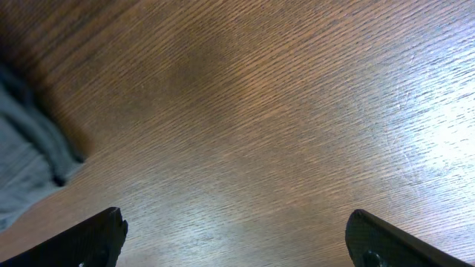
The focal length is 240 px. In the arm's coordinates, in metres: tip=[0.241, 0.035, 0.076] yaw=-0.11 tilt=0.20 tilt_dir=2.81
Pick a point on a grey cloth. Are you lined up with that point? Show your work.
Grey cloth: pixel (40, 160)
Where the gripper would land: (260, 134)
Offset right in the picture: about -0.193 m
Offset up in the picture: about -0.036 m
Picture right, in the arm's axes = (cos(yaw), sin(yaw)) = (cos(-0.11), sin(-0.11)) = (0.994, -0.110)
Picture up, in the arm's axes = (-sin(yaw), cos(yaw)) = (0.110, 0.994)
Move = offset right * picture right + offset up * picture up = -0.193 * (0.994, -0.110) + (-0.036) * (0.110, 0.994) = (-0.196, -0.015) m
New position = tip + move = (0.241, 0.035) + (-0.196, -0.015) = (0.045, 0.020) m
Distance to move = sqrt((-0.196)^2 + (-0.015)^2) = 0.197 m
Lined up (within 0.02 m)? 0.197 >= 0.02, so no
